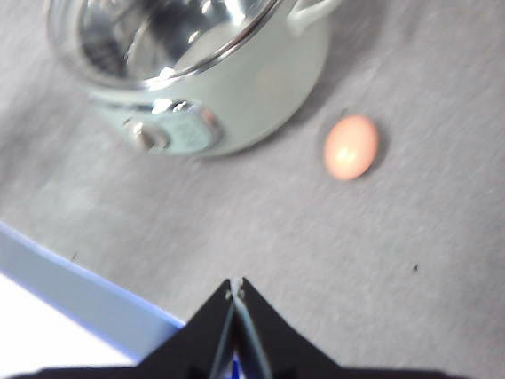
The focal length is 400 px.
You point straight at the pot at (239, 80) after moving zero centimetres right and five centimetres up.
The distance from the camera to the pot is thirty-one centimetres.
